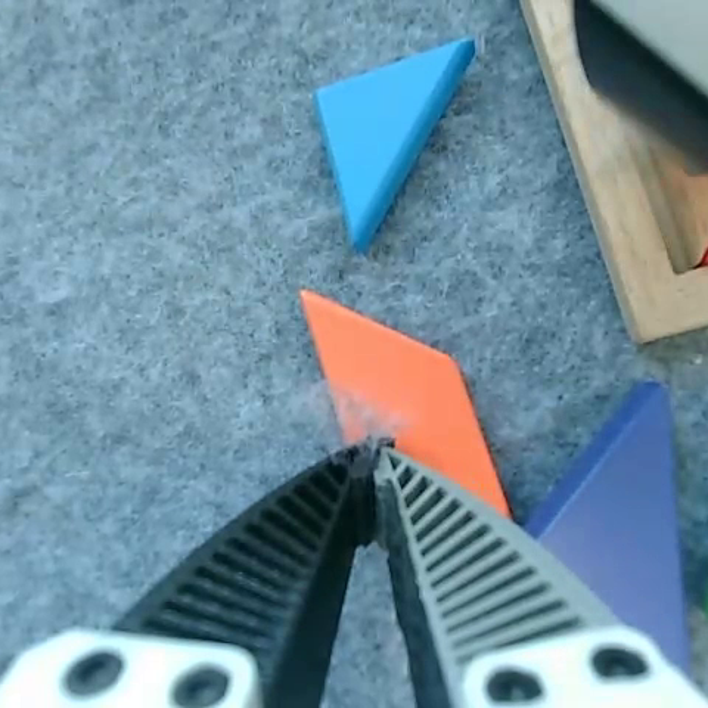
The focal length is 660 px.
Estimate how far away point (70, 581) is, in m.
0.14
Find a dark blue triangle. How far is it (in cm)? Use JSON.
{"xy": [623, 509], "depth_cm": 11.7}
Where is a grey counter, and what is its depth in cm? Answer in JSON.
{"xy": [105, 297], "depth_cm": 14.9}
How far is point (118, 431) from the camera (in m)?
0.15
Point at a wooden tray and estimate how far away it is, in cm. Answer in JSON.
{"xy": [623, 235], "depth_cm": 12.4}
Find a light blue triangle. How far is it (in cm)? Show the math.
Location: (382, 124)
Edges: (316, 90), (422, 148)
Apparent size = √((422 − 316)² + (148 − 90)²) = 121 px
Actual size ≈ 2.5 cm
Depth = focal length × actual size / apparent size = 660 × 2.5 / 121 = 13.6 cm
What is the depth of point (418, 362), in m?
0.13
